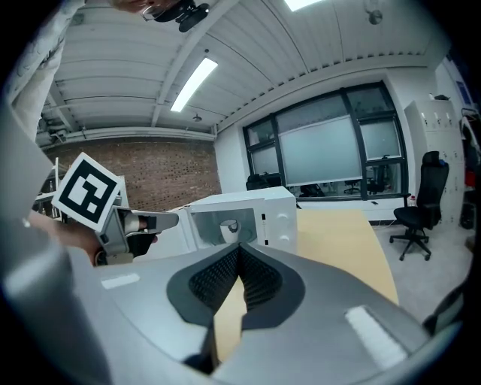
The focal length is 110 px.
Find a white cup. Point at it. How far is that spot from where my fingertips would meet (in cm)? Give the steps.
Where the fingertips would meet: pixel (234, 242), depth ≈ 10.7 cm
White cup: pixel (229, 228), depth ≈ 46.6 cm
Forward = object depth − fingertip depth = 46.6 − 10.7 = 35.9 cm
Right of the fingertips ≈ -4.2 cm
Down from the fingertips ≈ 11.1 cm
Total distance = √(forward² + right² + down²) = √(35.9² + (-4.2)² + 11.1²) = 37.8 cm
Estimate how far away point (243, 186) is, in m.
3.087
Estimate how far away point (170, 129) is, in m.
2.244
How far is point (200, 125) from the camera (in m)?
3.075
